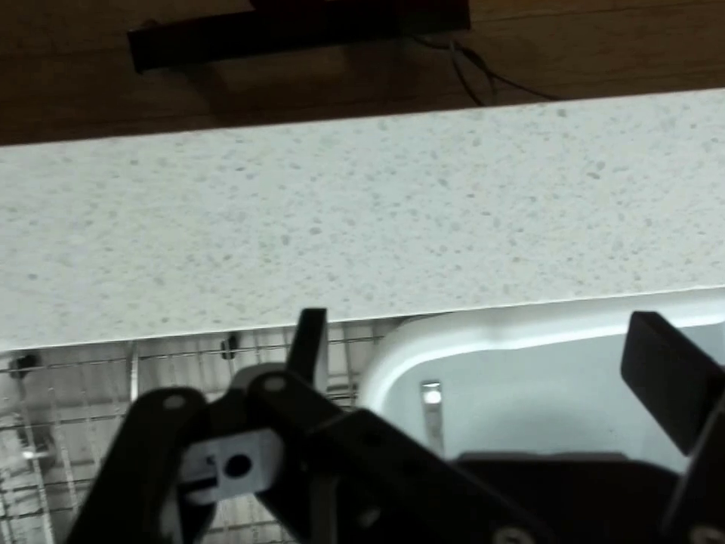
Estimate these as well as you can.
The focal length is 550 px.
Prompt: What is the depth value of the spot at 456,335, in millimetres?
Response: Around 322 millimetres.

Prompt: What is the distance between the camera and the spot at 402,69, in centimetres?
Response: Looks like 114.5 centimetres.

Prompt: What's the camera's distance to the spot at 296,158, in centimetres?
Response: Estimated at 26.8 centimetres.

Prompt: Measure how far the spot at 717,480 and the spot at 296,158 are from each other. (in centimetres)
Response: They're about 22.2 centimetres apart.

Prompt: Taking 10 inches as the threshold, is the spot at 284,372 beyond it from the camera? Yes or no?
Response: no

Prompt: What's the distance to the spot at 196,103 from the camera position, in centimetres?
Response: About 114.6 centimetres.

